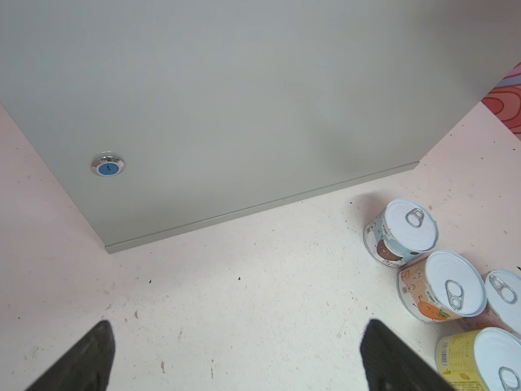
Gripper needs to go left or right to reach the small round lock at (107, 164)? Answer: Left
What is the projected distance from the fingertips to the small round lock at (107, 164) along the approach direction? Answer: Approximately 0.160 m
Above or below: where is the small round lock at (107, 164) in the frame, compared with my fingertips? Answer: Above
